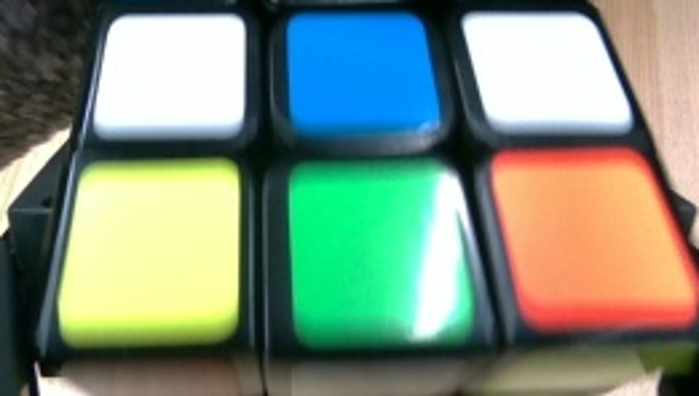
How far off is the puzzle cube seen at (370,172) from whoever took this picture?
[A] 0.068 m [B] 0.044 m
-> A
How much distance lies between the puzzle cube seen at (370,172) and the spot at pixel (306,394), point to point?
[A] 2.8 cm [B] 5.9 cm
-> A
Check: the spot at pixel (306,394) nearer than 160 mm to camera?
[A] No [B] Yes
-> B
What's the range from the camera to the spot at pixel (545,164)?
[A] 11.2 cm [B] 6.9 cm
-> B
